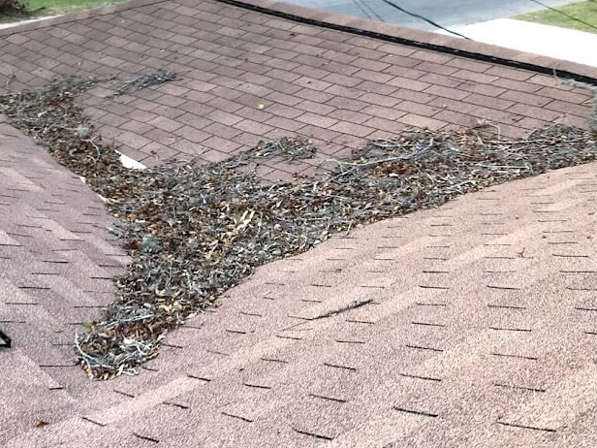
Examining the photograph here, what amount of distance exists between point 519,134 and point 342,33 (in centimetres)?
369

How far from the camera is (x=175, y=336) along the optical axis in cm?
539

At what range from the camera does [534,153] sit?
25.9ft

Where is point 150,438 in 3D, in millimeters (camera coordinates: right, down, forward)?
(-674, 977, 3747)

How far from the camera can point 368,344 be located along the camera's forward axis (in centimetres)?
436

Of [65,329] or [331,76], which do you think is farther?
[331,76]

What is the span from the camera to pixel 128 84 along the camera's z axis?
10.4 m

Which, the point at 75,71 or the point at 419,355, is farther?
the point at 75,71

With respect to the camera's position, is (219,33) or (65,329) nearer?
(65,329)

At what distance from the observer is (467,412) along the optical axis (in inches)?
129

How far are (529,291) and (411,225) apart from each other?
2212 mm

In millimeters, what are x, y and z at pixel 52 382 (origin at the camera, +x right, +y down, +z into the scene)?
(-1358, 875, 4515)

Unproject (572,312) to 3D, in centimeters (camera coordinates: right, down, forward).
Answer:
(133, 43, 410)

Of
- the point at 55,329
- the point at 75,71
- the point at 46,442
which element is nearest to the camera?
the point at 46,442

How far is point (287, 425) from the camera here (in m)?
3.56

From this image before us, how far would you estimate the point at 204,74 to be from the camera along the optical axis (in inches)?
412

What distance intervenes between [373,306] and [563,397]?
1887 millimetres

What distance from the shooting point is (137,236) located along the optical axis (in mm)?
7066

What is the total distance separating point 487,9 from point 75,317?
26131 mm

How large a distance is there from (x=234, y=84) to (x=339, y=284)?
5035 mm

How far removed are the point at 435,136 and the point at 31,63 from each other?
6.08 m

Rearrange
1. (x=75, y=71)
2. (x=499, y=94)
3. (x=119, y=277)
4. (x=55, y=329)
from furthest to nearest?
(x=75, y=71)
(x=499, y=94)
(x=119, y=277)
(x=55, y=329)

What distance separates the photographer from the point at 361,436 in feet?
10.7
